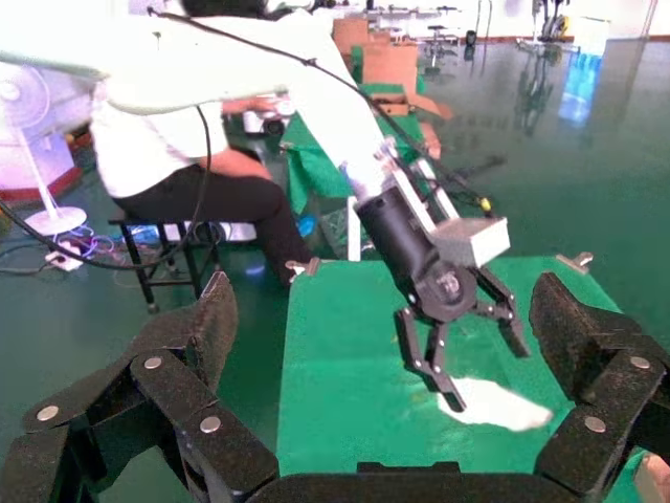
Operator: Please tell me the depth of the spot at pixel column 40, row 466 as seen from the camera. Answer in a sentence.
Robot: The camera is 2.9 inches from the spot at pixel column 40, row 466.
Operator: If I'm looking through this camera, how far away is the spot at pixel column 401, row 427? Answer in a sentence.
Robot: The camera is 21.7 inches from the spot at pixel column 401, row 427.
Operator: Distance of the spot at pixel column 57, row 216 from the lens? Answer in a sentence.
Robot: That's 72.2 inches.
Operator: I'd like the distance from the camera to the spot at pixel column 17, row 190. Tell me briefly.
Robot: About 78.3 inches from the camera.
